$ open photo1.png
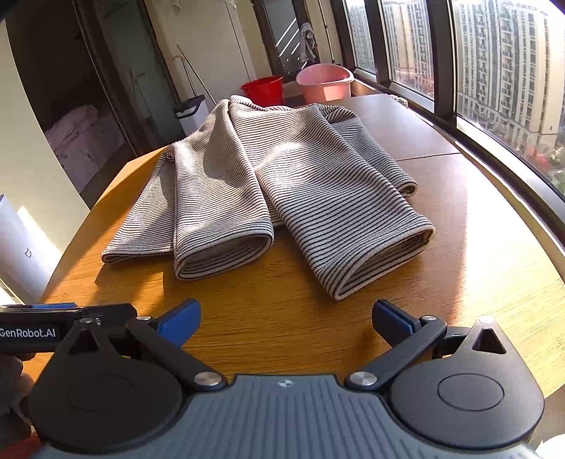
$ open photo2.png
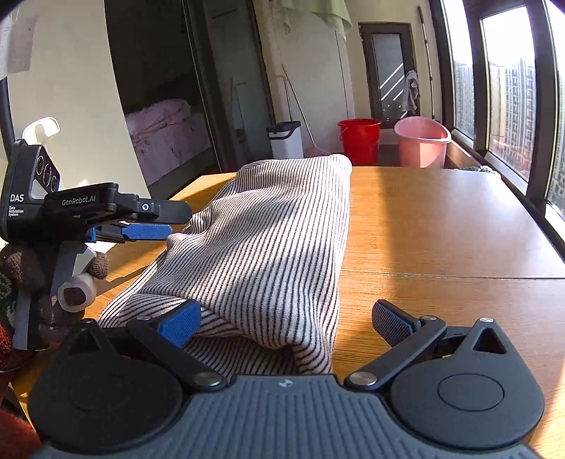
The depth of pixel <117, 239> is 246 mm.
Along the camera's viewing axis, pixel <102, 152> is 612 mm out.
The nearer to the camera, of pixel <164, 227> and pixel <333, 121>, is pixel <164, 227>.
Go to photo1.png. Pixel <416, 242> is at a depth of 161 mm.
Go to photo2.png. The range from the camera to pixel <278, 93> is 2025 mm.
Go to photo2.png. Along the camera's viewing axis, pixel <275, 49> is 1813 mm out.
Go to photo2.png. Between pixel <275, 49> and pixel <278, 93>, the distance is 423 mm.
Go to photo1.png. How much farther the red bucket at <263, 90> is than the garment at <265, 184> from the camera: 1525 mm.
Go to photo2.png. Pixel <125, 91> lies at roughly 1217 mm from the camera.
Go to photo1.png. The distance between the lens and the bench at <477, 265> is 151 mm.
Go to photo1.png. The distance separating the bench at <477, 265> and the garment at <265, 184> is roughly 192 mm.
